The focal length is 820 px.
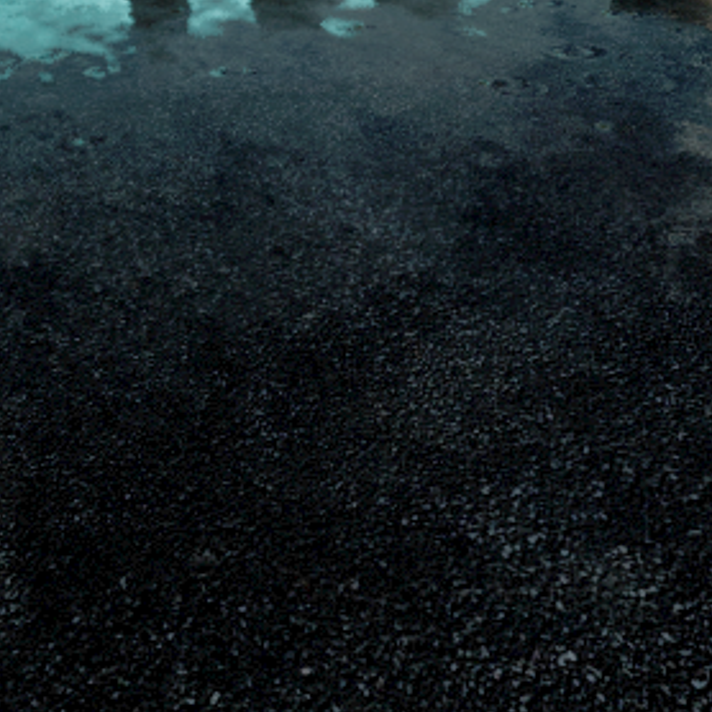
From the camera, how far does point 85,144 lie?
277 centimetres

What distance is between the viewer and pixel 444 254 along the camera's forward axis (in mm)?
2078

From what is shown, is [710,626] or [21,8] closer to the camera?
[710,626]

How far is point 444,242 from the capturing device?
214 centimetres

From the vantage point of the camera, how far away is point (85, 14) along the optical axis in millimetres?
4632

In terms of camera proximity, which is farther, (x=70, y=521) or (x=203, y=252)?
(x=203, y=252)

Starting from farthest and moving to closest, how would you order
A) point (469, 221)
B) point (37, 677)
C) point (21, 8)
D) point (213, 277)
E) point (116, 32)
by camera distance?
point (21, 8)
point (116, 32)
point (469, 221)
point (213, 277)
point (37, 677)

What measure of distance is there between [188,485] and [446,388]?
0.54 meters

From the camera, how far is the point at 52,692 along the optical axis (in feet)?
3.40

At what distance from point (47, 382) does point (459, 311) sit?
2.95 ft

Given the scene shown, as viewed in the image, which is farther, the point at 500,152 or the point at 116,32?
the point at 116,32

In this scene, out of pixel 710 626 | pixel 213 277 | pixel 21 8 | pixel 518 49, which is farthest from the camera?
pixel 21 8

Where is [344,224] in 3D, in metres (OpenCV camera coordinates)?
(-0.04, -0.36, 2.23)

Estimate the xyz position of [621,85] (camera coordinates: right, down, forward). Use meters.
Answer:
(0.98, -1.02, 3.24)

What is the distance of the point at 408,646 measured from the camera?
44.3 inches

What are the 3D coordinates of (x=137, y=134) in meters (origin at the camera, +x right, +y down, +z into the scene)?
(-0.79, -0.80, 2.85)

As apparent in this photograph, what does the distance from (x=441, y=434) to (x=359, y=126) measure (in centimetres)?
168

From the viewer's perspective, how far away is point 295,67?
3546mm

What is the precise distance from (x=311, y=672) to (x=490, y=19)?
152 inches

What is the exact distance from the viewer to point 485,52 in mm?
3689

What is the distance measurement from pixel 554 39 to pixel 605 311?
2.42 meters

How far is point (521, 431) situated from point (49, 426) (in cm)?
86

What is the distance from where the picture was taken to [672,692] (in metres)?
1.09
